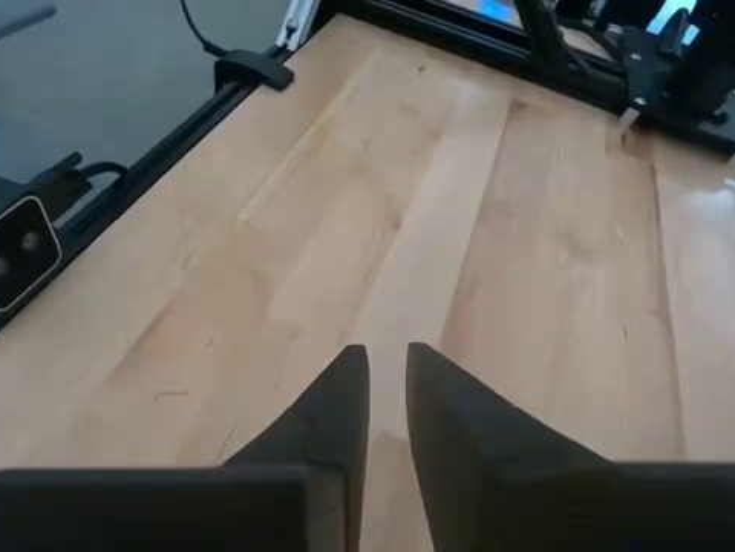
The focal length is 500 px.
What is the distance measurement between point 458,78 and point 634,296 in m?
0.258

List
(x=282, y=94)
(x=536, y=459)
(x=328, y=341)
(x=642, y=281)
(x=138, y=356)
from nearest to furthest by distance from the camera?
(x=536, y=459)
(x=138, y=356)
(x=328, y=341)
(x=642, y=281)
(x=282, y=94)

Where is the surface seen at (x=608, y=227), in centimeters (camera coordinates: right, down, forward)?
(17.6, -3.5, 37.2)

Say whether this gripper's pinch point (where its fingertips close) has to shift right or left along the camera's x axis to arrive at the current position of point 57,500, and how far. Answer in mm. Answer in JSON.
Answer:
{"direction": "left", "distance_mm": 28}

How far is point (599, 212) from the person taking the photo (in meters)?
0.381

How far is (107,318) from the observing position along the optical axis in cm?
23.4

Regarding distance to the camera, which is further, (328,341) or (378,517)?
(328,341)

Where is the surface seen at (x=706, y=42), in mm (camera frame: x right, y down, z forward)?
(297, -205, 448)

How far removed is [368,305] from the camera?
27.5 centimetres

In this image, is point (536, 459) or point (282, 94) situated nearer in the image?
point (536, 459)

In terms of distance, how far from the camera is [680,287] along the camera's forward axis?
0.346 meters

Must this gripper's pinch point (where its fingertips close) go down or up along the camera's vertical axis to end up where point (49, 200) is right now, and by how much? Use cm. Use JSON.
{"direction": "up", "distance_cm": 5.5}

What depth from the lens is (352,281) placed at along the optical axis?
0.283m

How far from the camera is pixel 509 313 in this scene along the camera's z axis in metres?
0.295

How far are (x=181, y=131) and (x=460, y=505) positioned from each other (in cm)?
32.3

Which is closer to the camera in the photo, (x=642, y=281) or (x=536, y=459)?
(x=536, y=459)

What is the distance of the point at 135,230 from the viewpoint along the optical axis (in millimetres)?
271

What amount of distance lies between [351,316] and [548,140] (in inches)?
10.64

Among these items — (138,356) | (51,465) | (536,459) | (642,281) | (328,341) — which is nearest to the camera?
(536,459)

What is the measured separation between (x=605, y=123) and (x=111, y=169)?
428mm

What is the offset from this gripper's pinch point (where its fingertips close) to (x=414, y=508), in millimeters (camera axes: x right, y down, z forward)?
(14, 79, 101)

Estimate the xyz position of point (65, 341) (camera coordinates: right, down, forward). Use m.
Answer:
(-0.139, 0.030, 0.221)

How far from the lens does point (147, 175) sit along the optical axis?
0.982 ft

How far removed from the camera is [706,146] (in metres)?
0.479

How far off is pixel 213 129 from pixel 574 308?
0.267 meters

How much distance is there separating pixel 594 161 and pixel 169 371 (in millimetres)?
375

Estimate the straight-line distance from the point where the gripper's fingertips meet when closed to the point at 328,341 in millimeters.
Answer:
148
